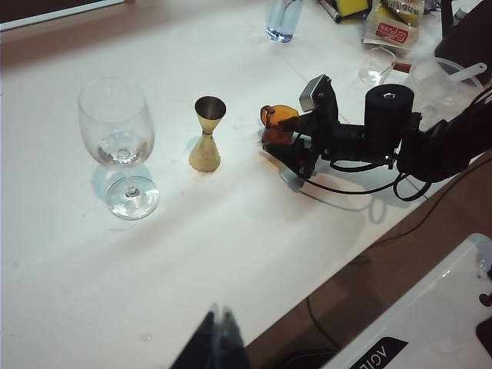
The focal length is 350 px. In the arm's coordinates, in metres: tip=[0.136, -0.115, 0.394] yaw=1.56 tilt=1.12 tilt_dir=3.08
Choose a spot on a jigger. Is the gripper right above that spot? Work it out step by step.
Jigger: at (209, 107)
Where the gripper would land: below the picture
Error right in the picture ≈ -0.030 m
Error up in the picture ≈ 0.342 m
Picture right, in the arm's axes = (cos(yaw), sin(yaw)) = (cos(1.56), sin(1.56)) = (0.011, 1.000)
Picture up, in the arm's axes = (-sin(yaw), cos(yaw)) = (-1.000, 0.011)
Move = error right * picture right + error up * picture up = -0.030 * (0.011, 1.000) + 0.342 * (-1.000, 0.011) = (-0.342, -0.026) m
New position = tip + move = (0.136, -0.115) + (-0.342, -0.026) = (-0.206, -0.141) m
Length of the move = sqrt((-0.342)^2 + (-0.026)^2) = 0.343 m
Lined up (within 0.02 m)? 0.343 >= 0.02, so no
